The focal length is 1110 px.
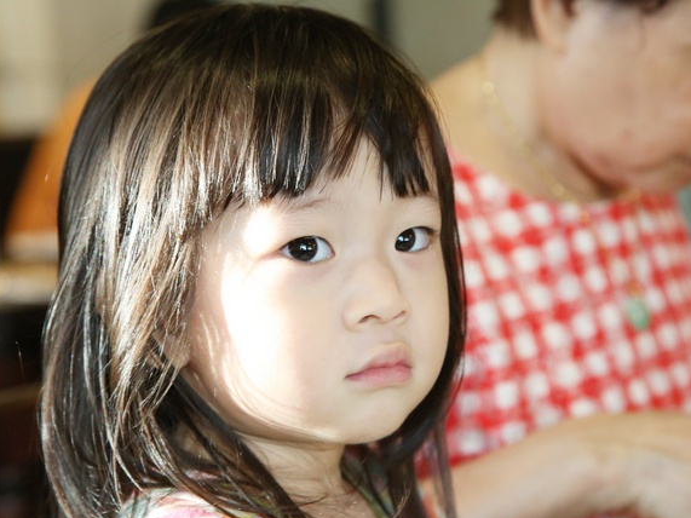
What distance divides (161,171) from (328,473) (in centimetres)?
24

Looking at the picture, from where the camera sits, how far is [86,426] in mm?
660

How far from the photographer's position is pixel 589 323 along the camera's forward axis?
1.04 meters

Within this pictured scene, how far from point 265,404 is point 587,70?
554mm

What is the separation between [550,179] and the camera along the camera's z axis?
1105 mm

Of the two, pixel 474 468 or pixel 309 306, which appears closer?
pixel 309 306

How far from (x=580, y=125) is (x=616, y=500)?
358 mm

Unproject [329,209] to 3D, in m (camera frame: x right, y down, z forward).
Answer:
(-0.01, -0.03, 0.60)

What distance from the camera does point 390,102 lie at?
64 cm

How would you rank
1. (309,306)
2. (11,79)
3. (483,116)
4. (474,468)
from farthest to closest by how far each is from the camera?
(11,79)
(483,116)
(474,468)
(309,306)

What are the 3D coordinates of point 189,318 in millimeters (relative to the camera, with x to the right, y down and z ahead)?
(-90, 34, 633)

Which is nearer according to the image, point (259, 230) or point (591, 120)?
point (259, 230)

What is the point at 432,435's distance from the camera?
80 centimetres

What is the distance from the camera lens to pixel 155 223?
2.00 feet

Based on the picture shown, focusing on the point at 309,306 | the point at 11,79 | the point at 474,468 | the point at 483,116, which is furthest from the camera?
the point at 11,79

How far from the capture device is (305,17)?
66 centimetres

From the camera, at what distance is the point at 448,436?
98 cm

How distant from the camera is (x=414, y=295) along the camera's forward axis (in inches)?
24.3

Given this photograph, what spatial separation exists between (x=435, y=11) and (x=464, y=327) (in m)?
0.54

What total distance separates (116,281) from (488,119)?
55 centimetres

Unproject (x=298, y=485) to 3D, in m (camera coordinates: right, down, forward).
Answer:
(-0.03, 0.14, 0.69)

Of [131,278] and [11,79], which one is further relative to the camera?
[11,79]

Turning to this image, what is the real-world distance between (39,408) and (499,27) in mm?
622
